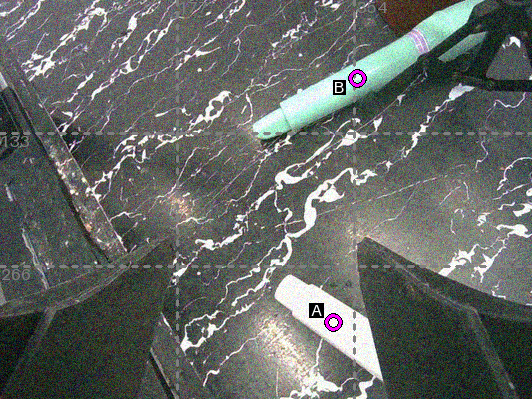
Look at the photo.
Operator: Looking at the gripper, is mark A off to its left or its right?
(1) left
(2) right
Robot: 2
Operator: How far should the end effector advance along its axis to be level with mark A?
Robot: 0.010 metres.
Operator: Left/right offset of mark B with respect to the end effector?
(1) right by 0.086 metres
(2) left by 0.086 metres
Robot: 1
